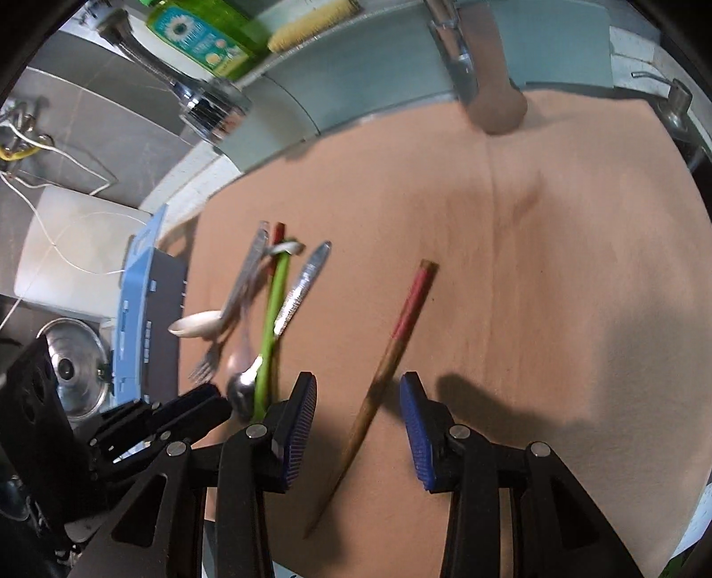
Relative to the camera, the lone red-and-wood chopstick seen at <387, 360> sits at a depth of 6 inches.
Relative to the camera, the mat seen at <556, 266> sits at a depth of 5 inches.
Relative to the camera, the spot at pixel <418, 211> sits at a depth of 6 inches.
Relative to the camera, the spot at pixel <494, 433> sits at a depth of 5 inches.
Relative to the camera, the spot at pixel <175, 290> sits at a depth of 12 inches.
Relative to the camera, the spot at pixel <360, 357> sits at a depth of 7 inches.
